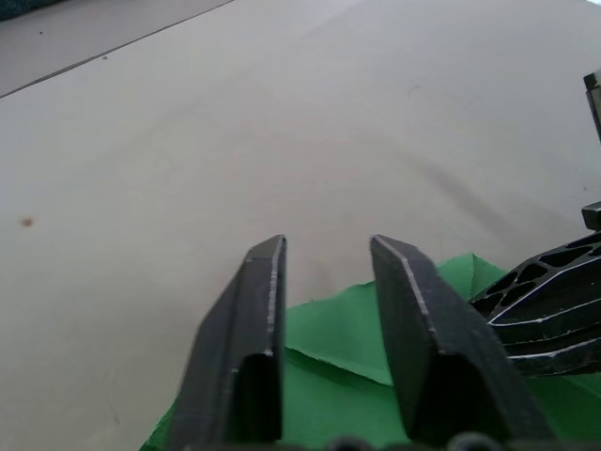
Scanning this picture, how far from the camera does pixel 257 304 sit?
67 mm

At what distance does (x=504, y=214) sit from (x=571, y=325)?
10.8cm

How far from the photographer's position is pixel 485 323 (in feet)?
0.208

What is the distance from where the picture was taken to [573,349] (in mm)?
99

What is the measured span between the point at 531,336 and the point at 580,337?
0.012 m

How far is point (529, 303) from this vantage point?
0.105 m

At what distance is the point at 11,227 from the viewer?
14.4cm

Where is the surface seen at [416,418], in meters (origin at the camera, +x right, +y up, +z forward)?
(0.021, -0.036, 0.067)

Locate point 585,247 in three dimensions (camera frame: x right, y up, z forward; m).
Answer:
(0.086, -0.007, 0.111)

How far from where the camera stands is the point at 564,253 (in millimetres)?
112

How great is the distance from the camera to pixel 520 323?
10.3 cm

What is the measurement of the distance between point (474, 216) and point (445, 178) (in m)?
0.028

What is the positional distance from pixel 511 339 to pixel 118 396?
11.7 cm

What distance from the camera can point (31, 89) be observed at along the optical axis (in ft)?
0.671

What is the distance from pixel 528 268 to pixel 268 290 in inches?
3.56

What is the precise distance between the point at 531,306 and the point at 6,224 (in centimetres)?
18.9

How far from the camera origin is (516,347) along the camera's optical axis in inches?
4.14

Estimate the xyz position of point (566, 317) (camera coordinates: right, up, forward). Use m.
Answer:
(0.073, -0.025, 0.100)
